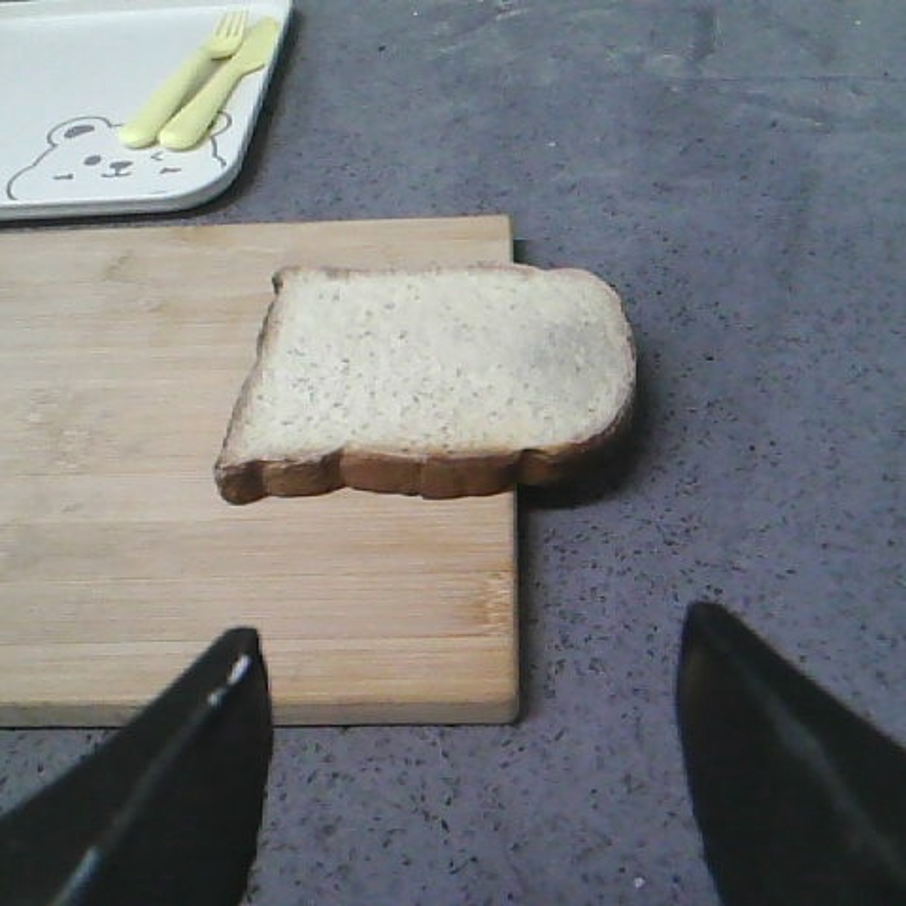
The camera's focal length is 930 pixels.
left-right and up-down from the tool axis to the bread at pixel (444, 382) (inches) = 0.4 left, 1.0 down
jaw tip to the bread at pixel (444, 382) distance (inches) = 8.3
